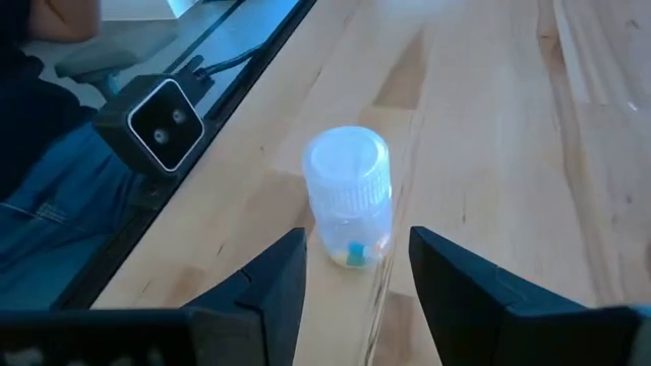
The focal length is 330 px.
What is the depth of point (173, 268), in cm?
17.0
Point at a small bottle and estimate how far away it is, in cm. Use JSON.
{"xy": [347, 173], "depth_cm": 11.5}
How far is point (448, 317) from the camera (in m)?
0.080
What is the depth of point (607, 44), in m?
0.241
